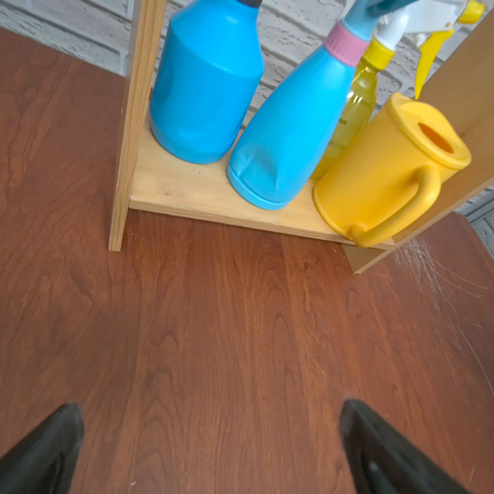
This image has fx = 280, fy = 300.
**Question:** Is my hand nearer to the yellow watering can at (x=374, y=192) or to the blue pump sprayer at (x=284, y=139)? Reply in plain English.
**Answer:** Go with the blue pump sprayer.

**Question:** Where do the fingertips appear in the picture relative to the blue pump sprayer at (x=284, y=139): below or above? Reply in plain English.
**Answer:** In the picture, the fingertips are below the blue pump sprayer at (x=284, y=139).

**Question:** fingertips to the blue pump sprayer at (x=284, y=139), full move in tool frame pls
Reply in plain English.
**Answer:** Move the gripper 2.5 inches right, 2.4 inches up and 7.9 inches forward.

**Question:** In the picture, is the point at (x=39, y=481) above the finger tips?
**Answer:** No.

